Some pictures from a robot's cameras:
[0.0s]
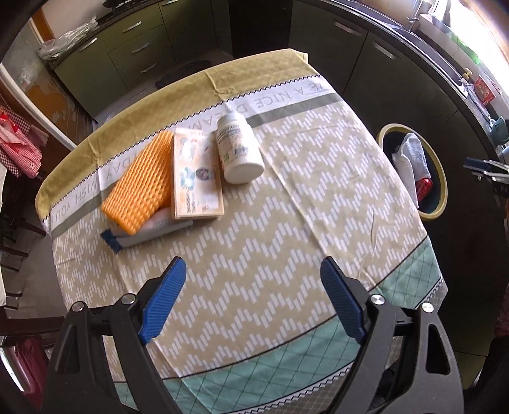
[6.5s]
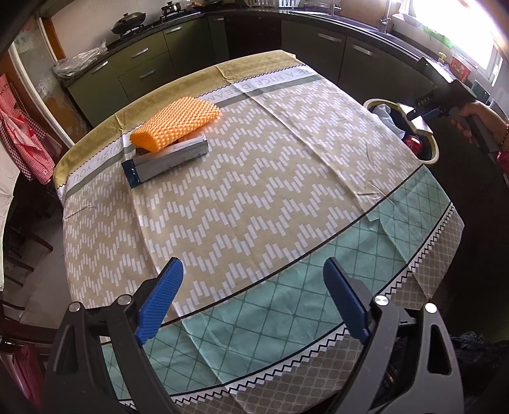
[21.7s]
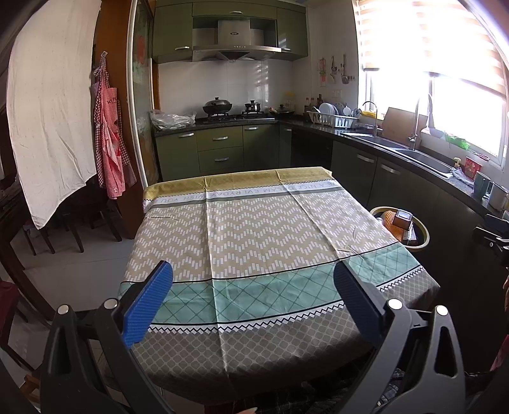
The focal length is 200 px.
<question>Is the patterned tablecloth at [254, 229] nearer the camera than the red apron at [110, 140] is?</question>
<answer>Yes</answer>
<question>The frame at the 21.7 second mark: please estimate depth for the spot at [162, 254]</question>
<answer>That's 14.1 inches.</answer>
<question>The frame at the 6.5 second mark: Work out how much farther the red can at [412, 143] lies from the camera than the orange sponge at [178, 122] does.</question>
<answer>Around 4.9 inches, I think.</answer>
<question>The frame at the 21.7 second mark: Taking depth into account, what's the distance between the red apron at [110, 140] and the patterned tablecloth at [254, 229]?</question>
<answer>About 47.2 inches.</answer>
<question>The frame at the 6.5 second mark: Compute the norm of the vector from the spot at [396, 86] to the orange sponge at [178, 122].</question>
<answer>I get 30.7 inches.</answer>
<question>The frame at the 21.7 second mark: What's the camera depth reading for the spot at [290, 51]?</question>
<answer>The camera is 65.1 inches from the spot at [290, 51].</answer>
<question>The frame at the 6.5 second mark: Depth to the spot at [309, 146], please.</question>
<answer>I'd say 9.8 inches.</answer>
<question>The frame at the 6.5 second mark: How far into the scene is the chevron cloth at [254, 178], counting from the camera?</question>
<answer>It's roughly 9.2 inches from the lens.</answer>
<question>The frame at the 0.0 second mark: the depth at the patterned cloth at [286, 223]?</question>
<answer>About 8.9 inches from the camera.</answer>
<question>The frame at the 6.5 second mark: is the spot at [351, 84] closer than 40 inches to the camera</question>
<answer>Yes</answer>
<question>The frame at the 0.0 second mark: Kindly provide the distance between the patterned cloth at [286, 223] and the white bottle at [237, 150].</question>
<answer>Somewhere around 3.9 inches.</answer>
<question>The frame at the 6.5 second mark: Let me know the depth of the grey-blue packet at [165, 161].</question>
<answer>It's about 9.2 inches away.</answer>
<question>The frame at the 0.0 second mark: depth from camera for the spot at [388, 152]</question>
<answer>Approximately 14.0 inches.</answer>
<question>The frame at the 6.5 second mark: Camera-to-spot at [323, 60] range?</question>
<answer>The depth is 26.9 inches.</answer>
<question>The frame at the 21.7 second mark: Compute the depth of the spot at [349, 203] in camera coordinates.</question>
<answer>It's roughly 20.1 inches from the lens.</answer>
